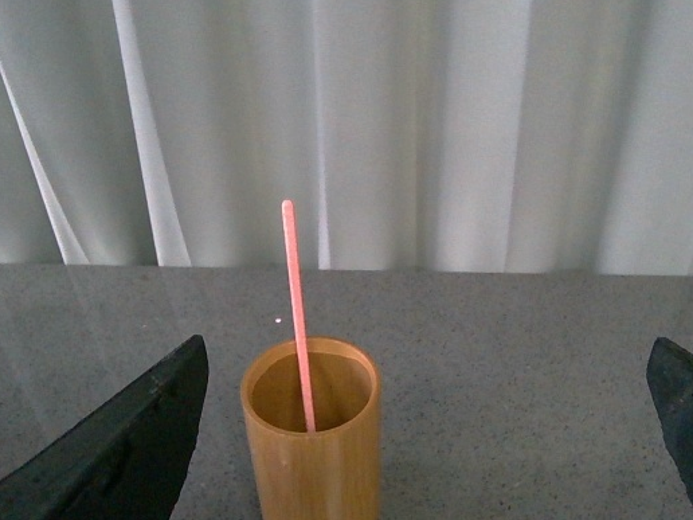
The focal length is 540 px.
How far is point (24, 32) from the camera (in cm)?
51.2
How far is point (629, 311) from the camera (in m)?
0.575
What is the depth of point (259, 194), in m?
0.638
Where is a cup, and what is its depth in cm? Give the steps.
Pixel: (317, 479)
Edge pixels: (249, 442), (378, 442)
Apparent size = 378 - 249 = 129 px
Actual size ≈ 7.4 cm
Distance = focal length × actual size / apparent size = 540 × 7.4 / 129 = 31.0 cm
